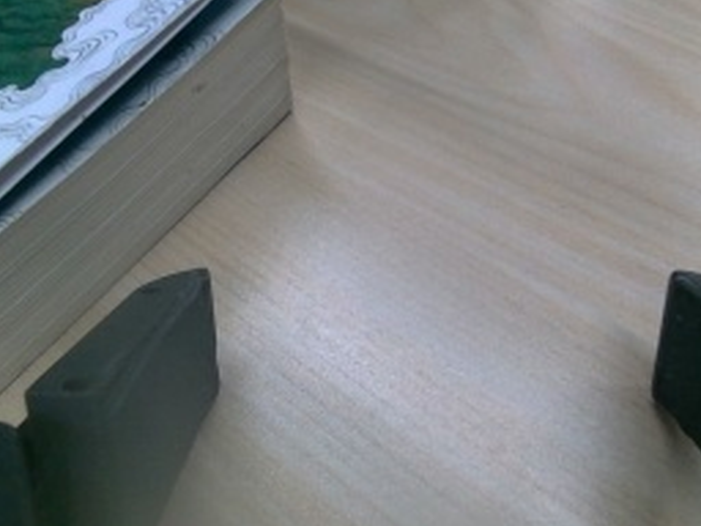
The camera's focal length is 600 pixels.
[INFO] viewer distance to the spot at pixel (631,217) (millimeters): 118
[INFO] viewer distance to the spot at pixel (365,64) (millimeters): 143
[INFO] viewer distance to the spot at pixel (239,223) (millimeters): 122
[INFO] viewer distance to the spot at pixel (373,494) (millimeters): 95
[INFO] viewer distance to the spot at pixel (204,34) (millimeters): 100
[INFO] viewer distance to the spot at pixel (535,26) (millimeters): 147
